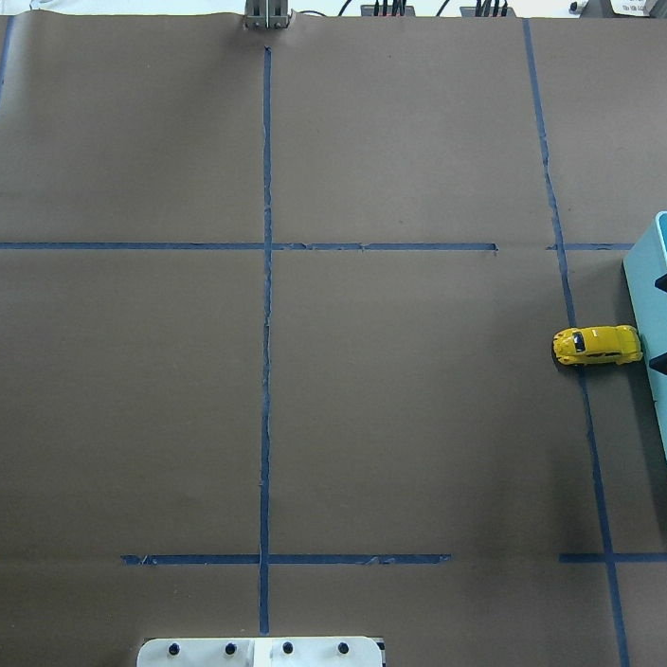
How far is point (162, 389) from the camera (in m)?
0.827
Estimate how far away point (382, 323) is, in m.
0.859
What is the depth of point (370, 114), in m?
0.980
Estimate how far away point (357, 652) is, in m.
0.710
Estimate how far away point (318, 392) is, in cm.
82.5
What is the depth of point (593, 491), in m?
0.788
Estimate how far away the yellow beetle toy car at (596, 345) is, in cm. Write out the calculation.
Real size: about 10.5 cm
Opposite edges: (553, 345), (640, 345)
Size in the image = 640 - 553 = 87 px
Focal length: about 660 px
Depth = focal length * real size / size in the image = 660 * 10.5 / 87 = 79.7 cm
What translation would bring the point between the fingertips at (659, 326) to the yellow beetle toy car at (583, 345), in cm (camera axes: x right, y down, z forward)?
0.8, 2.3, 18.0
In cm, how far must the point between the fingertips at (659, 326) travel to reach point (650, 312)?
21.4
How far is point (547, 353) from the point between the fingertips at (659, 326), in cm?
22.0
